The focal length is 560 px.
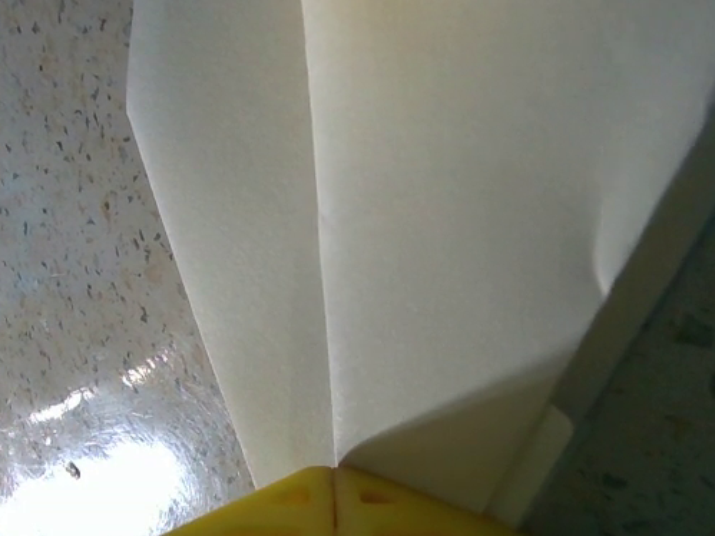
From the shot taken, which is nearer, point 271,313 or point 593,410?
point 593,410

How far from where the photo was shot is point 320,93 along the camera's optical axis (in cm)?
8.2

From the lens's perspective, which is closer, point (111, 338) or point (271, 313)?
point (271, 313)

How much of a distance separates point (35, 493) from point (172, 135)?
0.159m

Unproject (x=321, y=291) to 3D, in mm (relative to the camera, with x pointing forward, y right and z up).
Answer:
(88, -6, -4)

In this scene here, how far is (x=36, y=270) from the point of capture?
0.152m

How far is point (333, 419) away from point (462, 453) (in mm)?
23

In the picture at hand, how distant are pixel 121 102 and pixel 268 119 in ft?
0.138

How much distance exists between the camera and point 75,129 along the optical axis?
12.5 cm

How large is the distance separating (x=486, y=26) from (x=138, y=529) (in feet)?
0.477

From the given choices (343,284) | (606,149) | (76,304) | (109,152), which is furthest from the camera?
(76,304)

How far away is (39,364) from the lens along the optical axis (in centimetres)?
16.5

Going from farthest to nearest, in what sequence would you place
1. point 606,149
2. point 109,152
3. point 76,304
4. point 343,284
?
1. point 76,304
2. point 109,152
3. point 343,284
4. point 606,149

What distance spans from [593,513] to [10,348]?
0.180 m

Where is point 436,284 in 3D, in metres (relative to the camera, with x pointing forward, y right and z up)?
(0.075, 0.010, -0.002)

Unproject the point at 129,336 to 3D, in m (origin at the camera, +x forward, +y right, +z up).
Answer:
(0.127, -0.053, -0.016)

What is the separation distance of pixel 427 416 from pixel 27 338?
0.142m

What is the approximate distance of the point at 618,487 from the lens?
0.065 metres

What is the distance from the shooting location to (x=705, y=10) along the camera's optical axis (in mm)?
52

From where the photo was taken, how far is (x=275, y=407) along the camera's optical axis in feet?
0.327

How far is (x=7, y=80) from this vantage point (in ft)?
0.466

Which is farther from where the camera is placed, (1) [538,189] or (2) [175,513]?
(2) [175,513]

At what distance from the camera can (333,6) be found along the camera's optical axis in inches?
3.04
